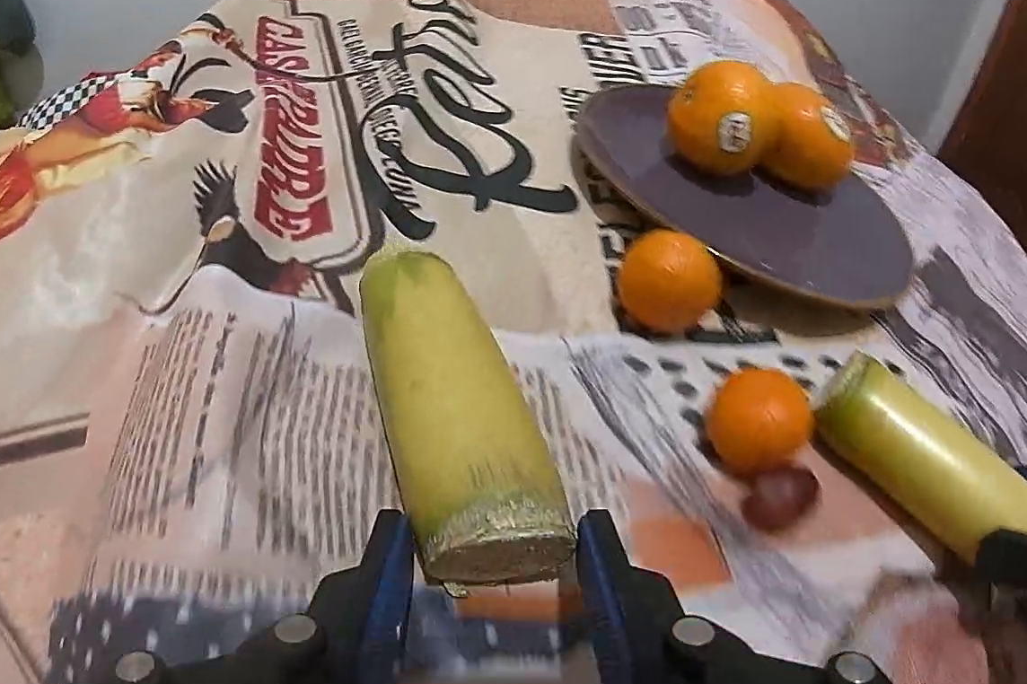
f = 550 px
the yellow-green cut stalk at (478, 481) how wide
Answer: 0.035m
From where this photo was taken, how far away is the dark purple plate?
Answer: 0.240m
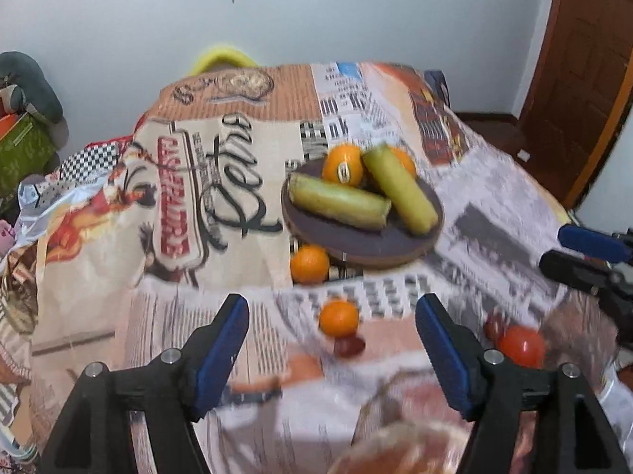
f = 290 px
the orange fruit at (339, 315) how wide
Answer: 0.033m
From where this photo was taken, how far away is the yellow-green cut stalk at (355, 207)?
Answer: 0.304m
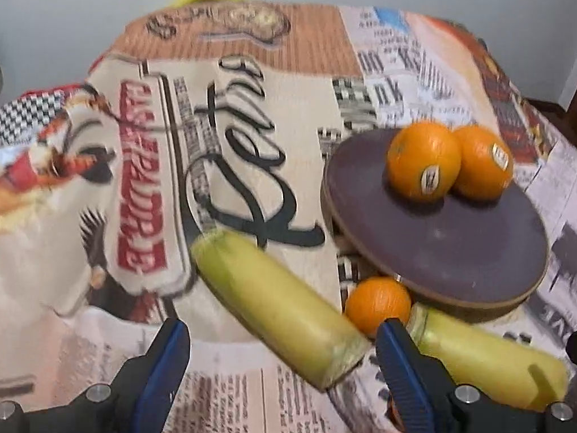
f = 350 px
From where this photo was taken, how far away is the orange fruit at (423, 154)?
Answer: 0.225m
